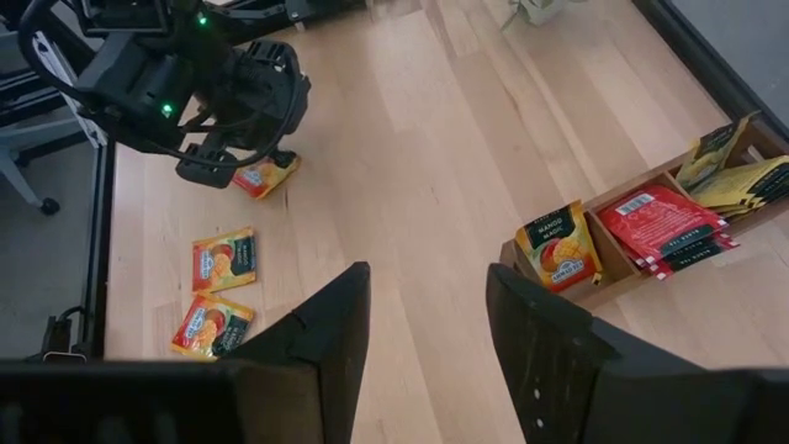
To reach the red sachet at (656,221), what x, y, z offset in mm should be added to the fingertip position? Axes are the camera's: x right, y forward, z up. (207, 221, 17)
